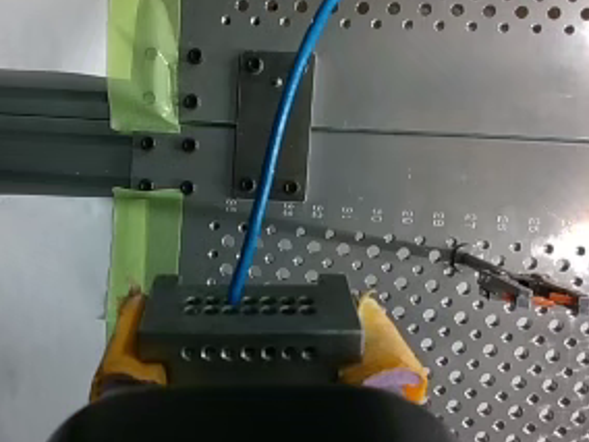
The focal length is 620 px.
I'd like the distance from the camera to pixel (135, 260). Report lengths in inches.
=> 17.2
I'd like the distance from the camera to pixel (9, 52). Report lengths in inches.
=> 16.9
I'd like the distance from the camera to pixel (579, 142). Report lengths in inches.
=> 16.7
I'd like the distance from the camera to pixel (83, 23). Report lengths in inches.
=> 16.8
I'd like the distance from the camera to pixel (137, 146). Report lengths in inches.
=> 17.1
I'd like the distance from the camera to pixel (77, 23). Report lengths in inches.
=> 16.8
